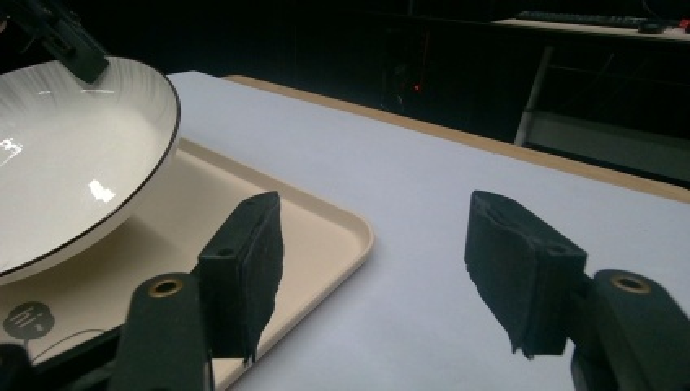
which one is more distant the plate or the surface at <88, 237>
The plate
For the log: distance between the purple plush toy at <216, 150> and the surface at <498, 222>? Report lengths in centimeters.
No purple plush toy in this image
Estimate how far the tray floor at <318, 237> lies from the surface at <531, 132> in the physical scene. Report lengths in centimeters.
157.5 cm
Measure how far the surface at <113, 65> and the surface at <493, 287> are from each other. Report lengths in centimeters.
30.0 cm
